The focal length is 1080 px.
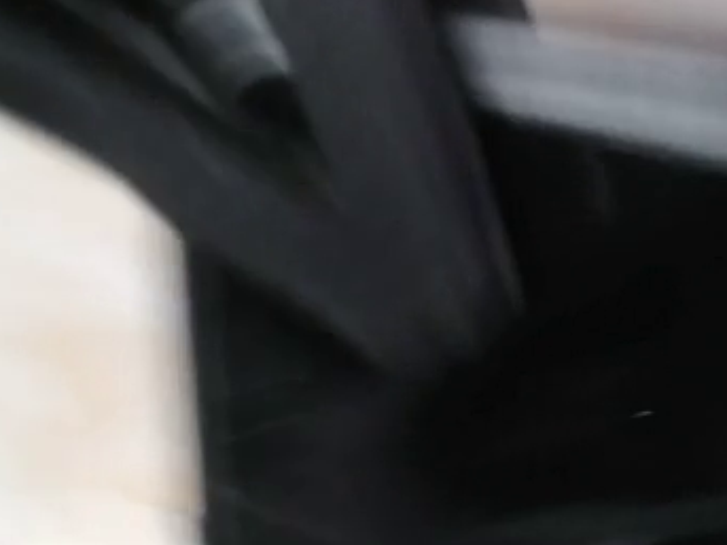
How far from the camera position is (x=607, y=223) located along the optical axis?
93 millimetres

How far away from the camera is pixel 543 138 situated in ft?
0.29

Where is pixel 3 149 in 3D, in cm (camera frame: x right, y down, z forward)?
(-9.0, -3.1, 26.5)

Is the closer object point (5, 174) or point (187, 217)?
point (187, 217)

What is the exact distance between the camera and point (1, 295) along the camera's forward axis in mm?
249

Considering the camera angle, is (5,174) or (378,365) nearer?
(378,365)

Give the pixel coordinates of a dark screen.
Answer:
(636, 490)

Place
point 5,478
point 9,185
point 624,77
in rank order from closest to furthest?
point 624,77 → point 5,478 → point 9,185

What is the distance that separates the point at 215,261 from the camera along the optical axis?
0.11 meters

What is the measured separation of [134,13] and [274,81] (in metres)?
0.02

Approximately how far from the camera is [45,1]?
0.10 m

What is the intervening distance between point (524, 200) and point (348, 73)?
1.9 centimetres

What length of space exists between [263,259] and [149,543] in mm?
129

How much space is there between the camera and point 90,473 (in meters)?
0.22

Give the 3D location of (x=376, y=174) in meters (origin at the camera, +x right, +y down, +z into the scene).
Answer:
(0.001, -0.008, 0.088)

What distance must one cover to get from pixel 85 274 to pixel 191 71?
0.482ft

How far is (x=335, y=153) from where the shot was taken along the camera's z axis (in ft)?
0.29

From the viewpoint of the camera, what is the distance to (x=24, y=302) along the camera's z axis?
24.5 cm
